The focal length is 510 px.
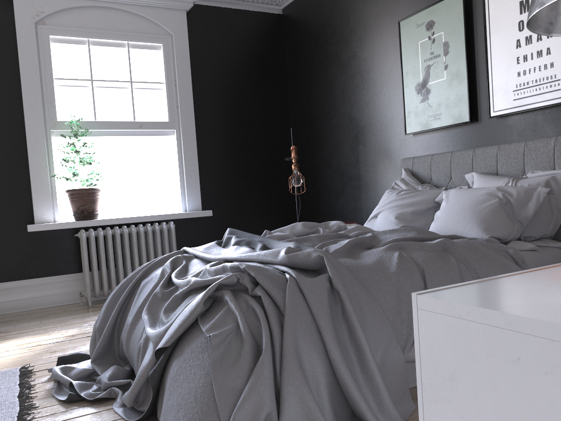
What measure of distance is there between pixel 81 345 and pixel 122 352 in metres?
0.95

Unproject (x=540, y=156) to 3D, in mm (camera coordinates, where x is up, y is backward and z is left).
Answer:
(371, -3503, -1803)

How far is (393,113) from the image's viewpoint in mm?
5061

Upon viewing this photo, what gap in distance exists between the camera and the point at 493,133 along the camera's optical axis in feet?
13.2

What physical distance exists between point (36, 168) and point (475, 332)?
5.54m

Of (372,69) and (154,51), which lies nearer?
(372,69)

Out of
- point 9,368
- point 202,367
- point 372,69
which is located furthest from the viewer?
point 372,69

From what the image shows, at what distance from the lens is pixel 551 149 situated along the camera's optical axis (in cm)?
344

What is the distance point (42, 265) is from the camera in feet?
18.0

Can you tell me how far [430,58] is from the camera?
4502 millimetres

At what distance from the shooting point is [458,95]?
4.25 meters

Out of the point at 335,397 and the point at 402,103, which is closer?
the point at 335,397

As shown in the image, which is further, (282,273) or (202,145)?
(202,145)

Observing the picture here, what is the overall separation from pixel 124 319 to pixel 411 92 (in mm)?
3242

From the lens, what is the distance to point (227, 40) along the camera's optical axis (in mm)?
6512

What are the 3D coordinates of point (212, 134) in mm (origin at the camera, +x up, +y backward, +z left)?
(956, -6408, 856)

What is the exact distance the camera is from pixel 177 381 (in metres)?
2.04

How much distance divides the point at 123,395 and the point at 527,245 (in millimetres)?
2525

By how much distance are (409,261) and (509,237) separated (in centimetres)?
97

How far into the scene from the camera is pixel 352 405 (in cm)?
197

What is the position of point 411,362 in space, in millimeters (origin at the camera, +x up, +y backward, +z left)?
(-731, -2418, -632)

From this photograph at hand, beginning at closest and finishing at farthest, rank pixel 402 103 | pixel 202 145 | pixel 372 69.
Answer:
1. pixel 402 103
2. pixel 372 69
3. pixel 202 145

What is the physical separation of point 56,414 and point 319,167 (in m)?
4.41
